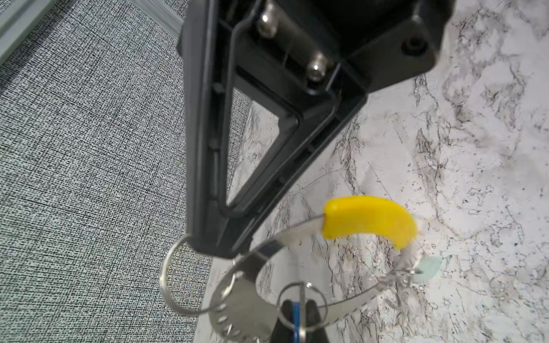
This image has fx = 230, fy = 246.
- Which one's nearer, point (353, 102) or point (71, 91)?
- Point (353, 102).
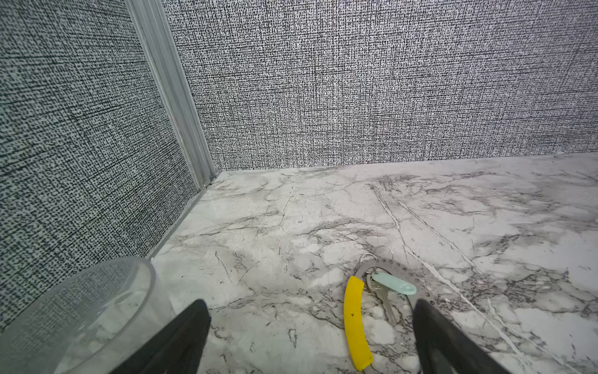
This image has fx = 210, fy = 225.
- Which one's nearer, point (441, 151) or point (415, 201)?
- Point (415, 201).
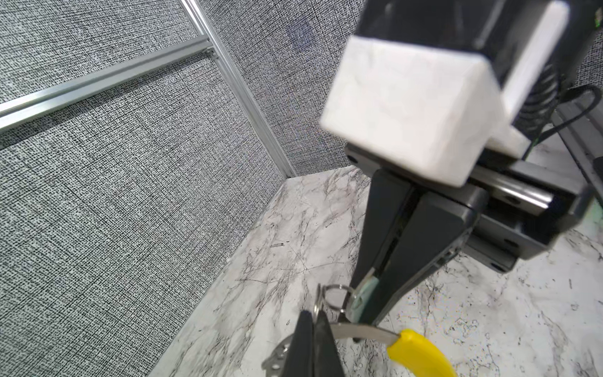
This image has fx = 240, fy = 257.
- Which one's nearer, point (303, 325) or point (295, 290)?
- Point (303, 325).
